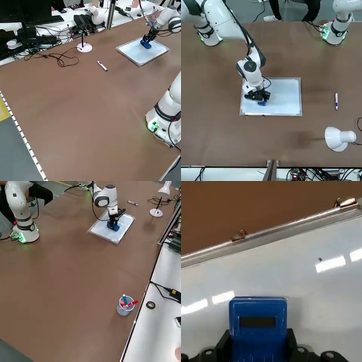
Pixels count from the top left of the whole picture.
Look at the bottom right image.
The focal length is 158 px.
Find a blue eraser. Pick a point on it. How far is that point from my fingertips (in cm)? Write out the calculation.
Where the fingertips would meet: at (260, 334), depth: about 15.6 cm
Blue eraser: at (258, 321), depth: about 13.1 cm
Forward = object depth - fingertip depth = 13.1 - 15.6 = -2.5 cm
Right of the fingertips: about -0.1 cm
Down from the fingertips: about -2.0 cm
Total distance = sqrt(forward^2 + right^2 + down^2) = sqrt((-2.5)^2 + (-0.1)^2 + (-2.0)^2) = 3.2 cm
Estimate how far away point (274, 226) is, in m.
0.171
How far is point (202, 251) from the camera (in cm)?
18.5
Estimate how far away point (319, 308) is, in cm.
16.2
